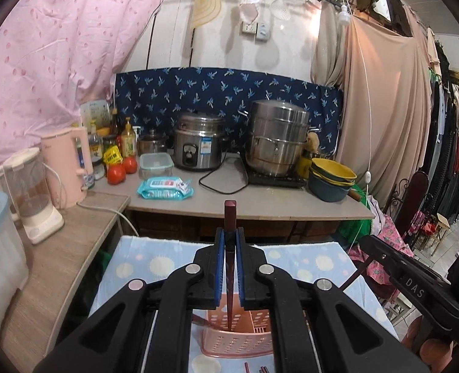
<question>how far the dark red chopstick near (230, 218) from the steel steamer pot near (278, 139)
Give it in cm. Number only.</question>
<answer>68.6</answer>
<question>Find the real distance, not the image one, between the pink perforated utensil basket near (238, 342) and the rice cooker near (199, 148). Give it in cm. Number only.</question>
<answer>74.1</answer>
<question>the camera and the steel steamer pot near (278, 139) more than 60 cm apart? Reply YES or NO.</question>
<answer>YES</answer>
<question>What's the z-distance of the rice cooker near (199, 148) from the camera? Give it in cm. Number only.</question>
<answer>80.6</answer>
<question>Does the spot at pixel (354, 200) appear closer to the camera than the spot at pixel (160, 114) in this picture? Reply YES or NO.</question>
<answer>YES</answer>
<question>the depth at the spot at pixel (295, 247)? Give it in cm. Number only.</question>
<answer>52.0</answer>
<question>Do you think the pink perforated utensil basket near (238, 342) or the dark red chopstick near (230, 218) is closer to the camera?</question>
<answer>dark red chopstick</answer>
